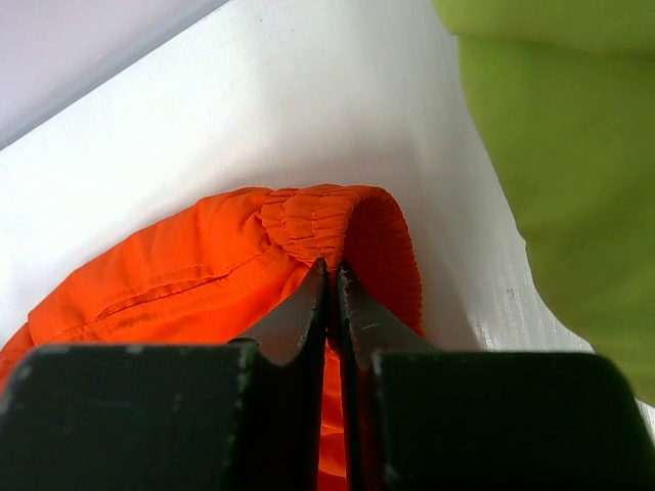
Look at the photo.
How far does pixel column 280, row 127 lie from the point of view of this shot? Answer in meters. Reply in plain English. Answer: From the viewpoint of this photo, pixel column 280, row 127 is 0.251 m away.
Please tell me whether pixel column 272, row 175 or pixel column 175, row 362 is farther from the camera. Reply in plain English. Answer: Checking pixel column 272, row 175 against pixel column 175, row 362, the farther from the camera turns out to be pixel column 272, row 175.
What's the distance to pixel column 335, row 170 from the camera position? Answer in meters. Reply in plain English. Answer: The estimated depth of pixel column 335, row 170 from the camera is 0.236 m.
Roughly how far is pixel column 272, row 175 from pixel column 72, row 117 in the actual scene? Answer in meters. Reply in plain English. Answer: Measured point to point, pixel column 272, row 175 and pixel column 72, row 117 are 0.157 m apart.
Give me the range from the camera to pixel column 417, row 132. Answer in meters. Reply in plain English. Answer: The estimated depth of pixel column 417, row 132 from the camera is 0.212 m.
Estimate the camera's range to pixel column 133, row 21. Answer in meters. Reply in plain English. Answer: In camera coordinates, pixel column 133, row 21 has a depth of 0.196 m.
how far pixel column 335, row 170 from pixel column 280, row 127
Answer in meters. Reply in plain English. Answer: The actual distance between pixel column 335, row 170 and pixel column 280, row 127 is close to 0.049 m.
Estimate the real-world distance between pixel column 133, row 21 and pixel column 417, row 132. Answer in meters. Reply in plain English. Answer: Between pixel column 133, row 21 and pixel column 417, row 132, the distance is 0.157 m.
